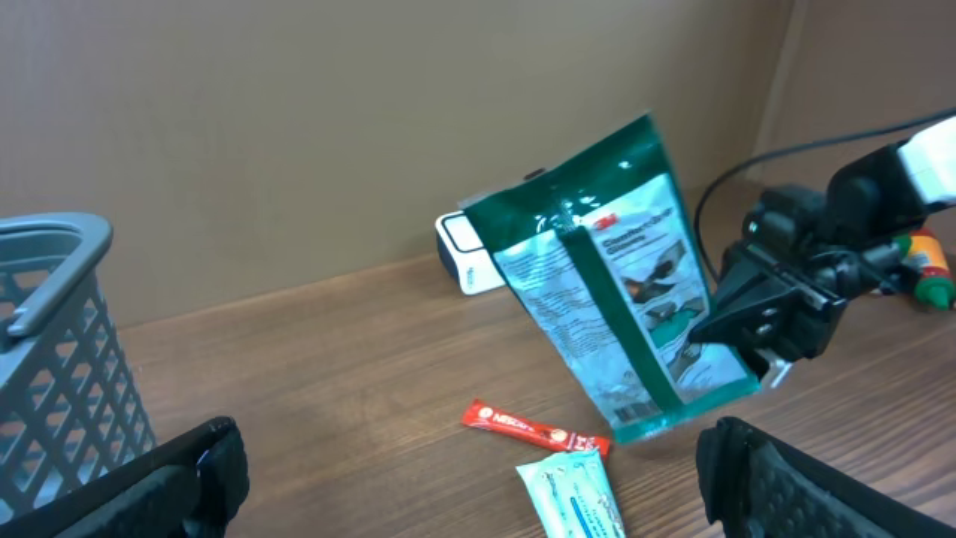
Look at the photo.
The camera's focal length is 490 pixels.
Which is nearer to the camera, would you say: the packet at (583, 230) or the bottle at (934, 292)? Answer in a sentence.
Checking the packet at (583, 230) against the bottle at (934, 292), the one with less depth is the packet.
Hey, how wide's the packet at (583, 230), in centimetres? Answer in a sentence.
The packet at (583, 230) measures 11.4 centimetres across.
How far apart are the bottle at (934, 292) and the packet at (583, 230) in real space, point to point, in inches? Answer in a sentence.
Taking depth into account, the bottle at (934, 292) and the packet at (583, 230) are 26.3 inches apart.
